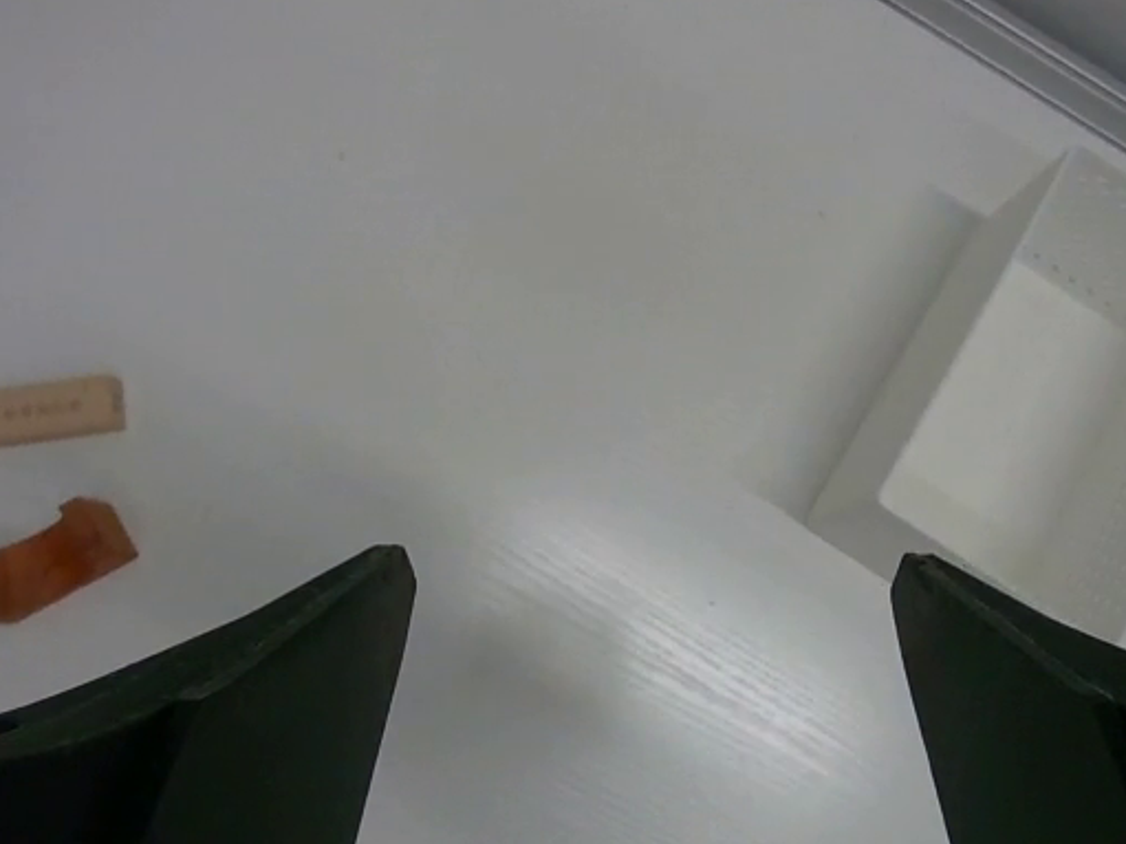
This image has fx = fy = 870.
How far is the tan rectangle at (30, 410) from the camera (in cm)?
41.9
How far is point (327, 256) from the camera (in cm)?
43.9
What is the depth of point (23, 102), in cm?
43.1
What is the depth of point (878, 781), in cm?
43.1
